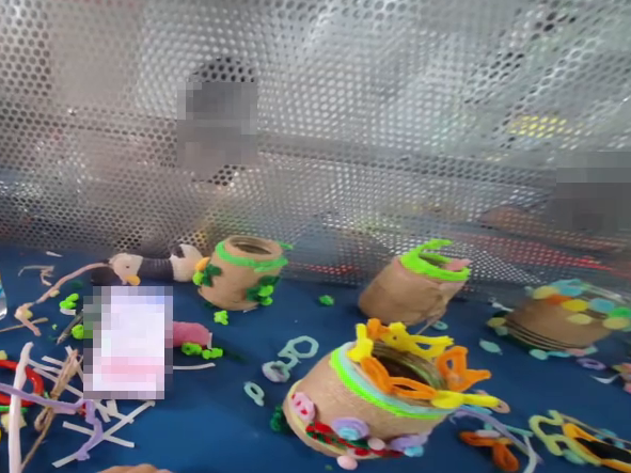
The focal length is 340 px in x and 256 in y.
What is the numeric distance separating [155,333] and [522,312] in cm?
54.6

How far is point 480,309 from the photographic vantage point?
74.4cm

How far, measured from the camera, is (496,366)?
0.573m

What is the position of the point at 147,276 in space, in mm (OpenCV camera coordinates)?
(-230, 67, 462)

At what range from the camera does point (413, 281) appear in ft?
1.762

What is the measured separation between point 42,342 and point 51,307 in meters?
0.076

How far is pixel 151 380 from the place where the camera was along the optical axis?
276 millimetres

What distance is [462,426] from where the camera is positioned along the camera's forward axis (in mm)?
396

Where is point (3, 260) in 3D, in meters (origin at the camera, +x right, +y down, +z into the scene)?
(-0.437, 0.025, 0.381)

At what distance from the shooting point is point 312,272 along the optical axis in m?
0.673

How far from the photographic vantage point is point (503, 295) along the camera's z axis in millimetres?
833

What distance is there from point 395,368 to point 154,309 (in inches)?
9.35

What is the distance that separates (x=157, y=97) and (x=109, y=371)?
9056mm

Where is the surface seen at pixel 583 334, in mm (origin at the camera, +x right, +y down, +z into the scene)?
(331, 185, 623)

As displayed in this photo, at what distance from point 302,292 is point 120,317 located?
0.324 meters

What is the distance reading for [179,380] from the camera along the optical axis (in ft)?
0.996

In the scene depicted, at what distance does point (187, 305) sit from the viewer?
440 millimetres
